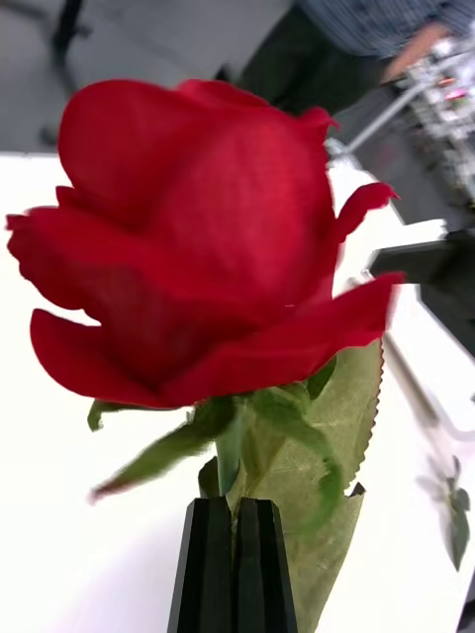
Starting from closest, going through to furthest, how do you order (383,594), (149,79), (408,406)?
1. (383,594)
2. (408,406)
3. (149,79)

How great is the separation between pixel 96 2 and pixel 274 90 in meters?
1.24

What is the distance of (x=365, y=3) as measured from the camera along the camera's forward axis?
1.22 meters

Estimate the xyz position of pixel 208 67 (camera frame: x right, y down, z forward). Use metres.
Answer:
(-0.169, -1.557, 2.399)

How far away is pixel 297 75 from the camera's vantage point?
1.45 meters

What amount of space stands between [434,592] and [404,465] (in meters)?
0.16

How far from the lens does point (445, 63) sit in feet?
8.18

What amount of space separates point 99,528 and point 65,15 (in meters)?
1.97

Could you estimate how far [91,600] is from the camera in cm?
27.9

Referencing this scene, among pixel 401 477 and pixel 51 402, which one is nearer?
pixel 51 402

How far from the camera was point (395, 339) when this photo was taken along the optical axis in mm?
668

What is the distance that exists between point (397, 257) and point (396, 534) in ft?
1.37

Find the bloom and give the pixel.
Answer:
(199, 246)

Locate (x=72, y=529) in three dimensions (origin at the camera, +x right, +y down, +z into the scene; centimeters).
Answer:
(-12.3, 16.2, 29.1)

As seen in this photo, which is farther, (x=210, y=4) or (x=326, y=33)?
(x=210, y=4)

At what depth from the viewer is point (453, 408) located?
719 mm

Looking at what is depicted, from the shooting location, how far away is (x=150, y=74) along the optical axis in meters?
2.00

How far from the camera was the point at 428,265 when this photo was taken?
256mm
